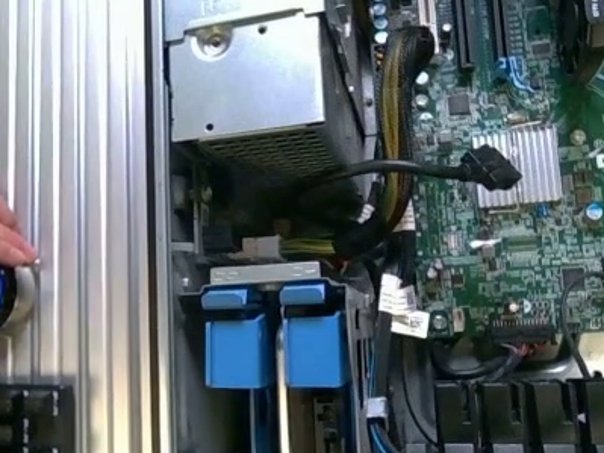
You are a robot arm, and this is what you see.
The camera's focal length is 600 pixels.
### Give me the depth of point (526,221). (Unit: metres) Tell me briefly.
It's roughly 0.349 meters from the lens.

### Give the depth of the power supply at (245,58) relative to the camera. (Unit: metres) Tell me briefly.
0.239 meters, roughly.

### i need the depth for point (569,305)
(Unit: metres) Tell me briefly.
Approximately 0.338 meters.

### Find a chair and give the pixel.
I don't see any chair in this image.

### Pick the nearer of point (43,347) and the green motherboard at (557,117). Tell me briefly.
The nearer one is the green motherboard at (557,117).

